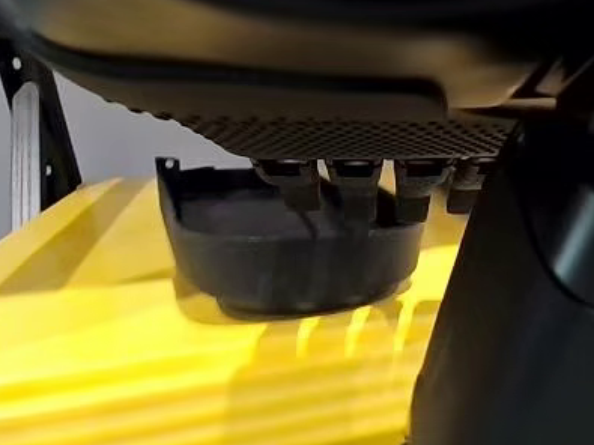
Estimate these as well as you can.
In terms of distance from the camera, does pixel (32, 119) exceed pixel (29, 432)?

Yep

Is pixel (39, 145) more distant from the camera than 12in?

Yep

distance from pixel (263, 119) to pixel (486, 304)? Answer in a sentence.

My estimate is 1.7in.

What is the distance between the camera and pixel (590, 357)? Answer in a sentence.

Pixel (590, 357) sits about 1.6in away.

Pixel (453, 317) — depth? Answer in a sentence.

Pixel (453, 317) sits about 2.5in away.

Report the depth value at pixel (263, 119). Tell me briefly.

3.0in.

How far is pixel (29, 432) away from pixel (39, 145)? Tell me briefly.

~19.4in

How far is it from pixel (590, 357) over to pixel (453, 317)? Tell me briefly.

Somewhere around 1.0in.

